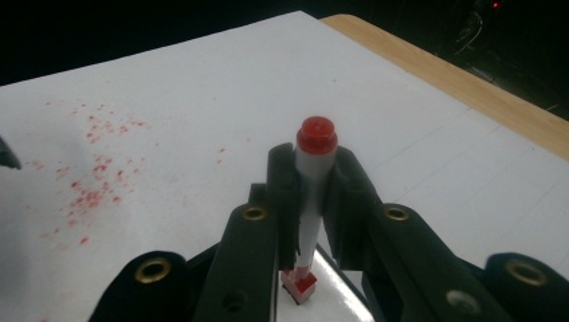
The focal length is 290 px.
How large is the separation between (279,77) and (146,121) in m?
0.138

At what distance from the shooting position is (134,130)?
0.246 m

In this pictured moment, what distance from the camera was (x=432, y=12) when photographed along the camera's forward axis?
1306mm

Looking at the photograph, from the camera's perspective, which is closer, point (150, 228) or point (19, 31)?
point (150, 228)

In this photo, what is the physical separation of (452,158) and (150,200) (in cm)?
23.6

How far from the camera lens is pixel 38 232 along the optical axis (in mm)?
182

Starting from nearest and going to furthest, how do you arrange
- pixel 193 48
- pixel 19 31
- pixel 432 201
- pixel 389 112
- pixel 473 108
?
1. pixel 432 201
2. pixel 389 112
3. pixel 473 108
4. pixel 193 48
5. pixel 19 31

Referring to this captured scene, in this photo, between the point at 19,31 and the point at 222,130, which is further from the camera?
the point at 19,31

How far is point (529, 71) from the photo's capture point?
1.445m

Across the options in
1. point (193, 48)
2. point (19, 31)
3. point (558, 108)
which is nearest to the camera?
point (193, 48)

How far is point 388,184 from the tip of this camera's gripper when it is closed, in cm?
12.7

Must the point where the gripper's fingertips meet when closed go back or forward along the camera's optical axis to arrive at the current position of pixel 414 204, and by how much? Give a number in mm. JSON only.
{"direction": "forward", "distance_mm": 94}

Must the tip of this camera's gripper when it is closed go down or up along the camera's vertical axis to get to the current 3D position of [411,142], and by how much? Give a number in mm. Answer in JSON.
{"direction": "up", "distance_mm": 25}

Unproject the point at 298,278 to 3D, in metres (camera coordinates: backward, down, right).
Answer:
(-0.143, 0.057, 0.008)

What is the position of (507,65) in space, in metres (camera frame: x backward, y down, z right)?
(-1.519, -0.509, 1.182)

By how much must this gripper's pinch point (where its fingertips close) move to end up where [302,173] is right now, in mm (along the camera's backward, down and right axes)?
(22, -5, -3)

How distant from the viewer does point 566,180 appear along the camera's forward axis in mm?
227

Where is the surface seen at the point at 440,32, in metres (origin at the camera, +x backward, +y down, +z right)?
(-1.408, -0.629, 0.767)

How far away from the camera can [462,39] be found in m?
1.504

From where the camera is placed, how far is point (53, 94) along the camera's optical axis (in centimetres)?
27.3

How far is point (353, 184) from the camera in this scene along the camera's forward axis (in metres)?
0.080

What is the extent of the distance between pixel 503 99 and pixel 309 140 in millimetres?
350

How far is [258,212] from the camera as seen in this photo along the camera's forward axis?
0.245 feet

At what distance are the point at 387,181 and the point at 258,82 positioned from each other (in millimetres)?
163

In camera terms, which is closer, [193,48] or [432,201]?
[432,201]

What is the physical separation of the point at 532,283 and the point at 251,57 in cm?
32.3

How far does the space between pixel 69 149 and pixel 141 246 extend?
11.5 cm
